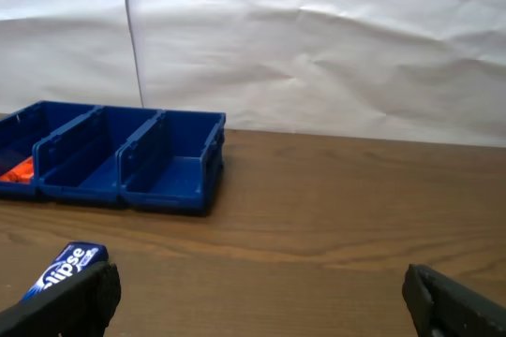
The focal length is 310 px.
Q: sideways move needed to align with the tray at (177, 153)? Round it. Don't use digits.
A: left fifteen centimetres
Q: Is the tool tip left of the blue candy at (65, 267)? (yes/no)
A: no
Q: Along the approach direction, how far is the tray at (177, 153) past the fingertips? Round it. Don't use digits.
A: thirty-eight centimetres
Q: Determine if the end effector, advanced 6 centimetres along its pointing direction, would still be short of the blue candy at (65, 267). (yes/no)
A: yes
